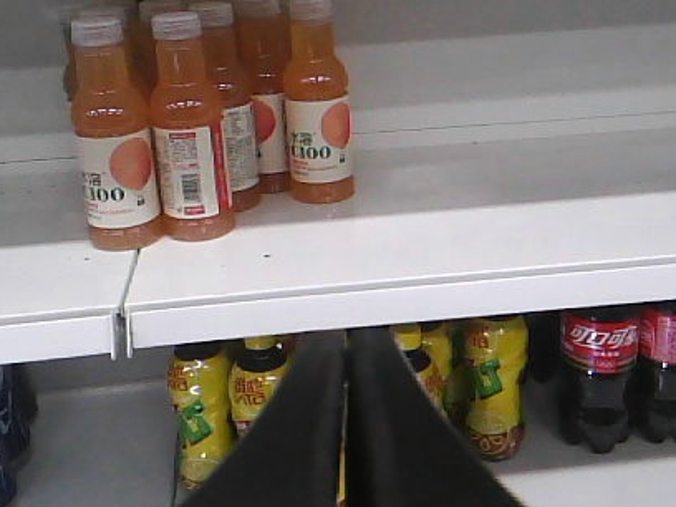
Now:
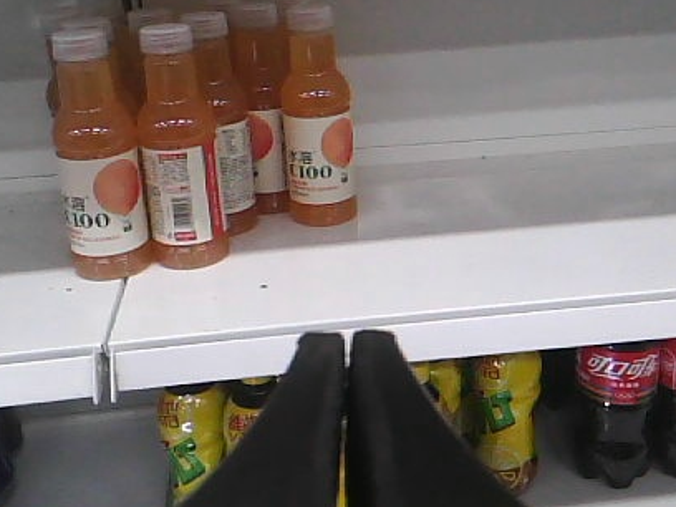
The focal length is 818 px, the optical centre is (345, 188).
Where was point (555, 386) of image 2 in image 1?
[541, 358]
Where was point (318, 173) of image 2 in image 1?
[318, 153]
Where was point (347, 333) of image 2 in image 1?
[344, 297]
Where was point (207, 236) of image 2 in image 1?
[215, 210]
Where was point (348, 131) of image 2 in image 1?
[346, 115]
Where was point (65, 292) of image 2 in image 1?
[82, 261]
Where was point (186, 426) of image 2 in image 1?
[194, 389]
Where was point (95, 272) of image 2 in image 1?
[109, 243]
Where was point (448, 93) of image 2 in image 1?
[441, 81]
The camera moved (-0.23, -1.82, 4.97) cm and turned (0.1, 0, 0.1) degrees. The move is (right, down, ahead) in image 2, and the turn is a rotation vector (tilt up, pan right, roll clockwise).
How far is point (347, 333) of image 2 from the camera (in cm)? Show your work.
Same point in image 1: (344, 297)
Lens distortion: small
Without the rotation = (344, 297) rotated by (-0.1, 0, -0.1) degrees = (344, 298)
Disparity in y = 298 - 333 = -35 px
Pixels from centre = 298 - 188 = 110 px
Depth = (focal length * move down - pixels from centre * move ahead) / disparity = (818 * (-1.82) - 110 * 4.97) / (-35) = (-1488.76 - 546.7) / (-35) = -2035.46 / (-35) = 58.2 cm
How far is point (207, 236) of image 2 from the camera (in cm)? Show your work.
Same point in image 1: (215, 210)
Lens distortion: small
Without the rotation = (215, 210) rotated by (-0.1, 0, -0.1) degrees = (215, 212)
Disparity in y = 212 - 236 = -24 px
Pixels from centre = 212 - 188 = 24 px
Depth = (focal length * move down - pixels from centre * move ahead) / disparity = (818 * (-1.82) - 24 * 4.97) / (-24) = (-1488.76 - 119.28) / (-24) = -1608.04 / (-24) = 67.0 cm
